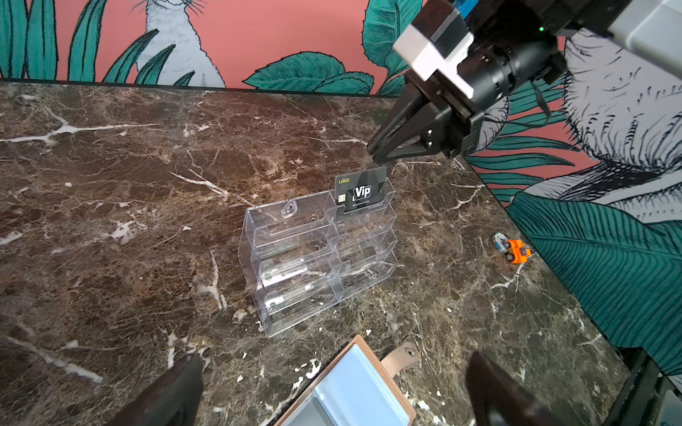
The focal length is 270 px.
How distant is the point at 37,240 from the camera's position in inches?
10.39

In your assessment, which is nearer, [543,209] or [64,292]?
[64,292]

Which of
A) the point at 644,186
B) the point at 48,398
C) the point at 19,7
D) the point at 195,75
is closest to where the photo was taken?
the point at 48,398

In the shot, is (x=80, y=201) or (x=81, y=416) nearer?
(x=81, y=416)

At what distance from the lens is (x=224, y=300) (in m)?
0.30

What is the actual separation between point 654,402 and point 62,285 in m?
0.88

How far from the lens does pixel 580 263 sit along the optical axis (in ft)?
2.00

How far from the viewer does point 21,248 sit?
10.06 inches

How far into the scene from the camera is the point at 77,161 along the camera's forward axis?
1.051ft

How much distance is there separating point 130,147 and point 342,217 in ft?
0.98

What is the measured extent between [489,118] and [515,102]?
0.07 metres

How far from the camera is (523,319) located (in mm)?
473

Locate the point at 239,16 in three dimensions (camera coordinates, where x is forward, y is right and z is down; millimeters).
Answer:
(447, -170, -307)

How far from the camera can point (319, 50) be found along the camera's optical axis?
566mm

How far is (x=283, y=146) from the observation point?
18.57 inches

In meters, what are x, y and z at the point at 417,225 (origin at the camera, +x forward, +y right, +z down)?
(0.498, 0.138, 0.022)

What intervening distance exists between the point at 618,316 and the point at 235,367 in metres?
0.74

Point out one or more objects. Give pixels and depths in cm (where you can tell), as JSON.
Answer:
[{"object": "small orange toy", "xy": [517, 251], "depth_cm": 53.4}, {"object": "card holder", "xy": [342, 414], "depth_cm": 28.2}, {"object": "clear acrylic stand", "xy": [312, 255]}]
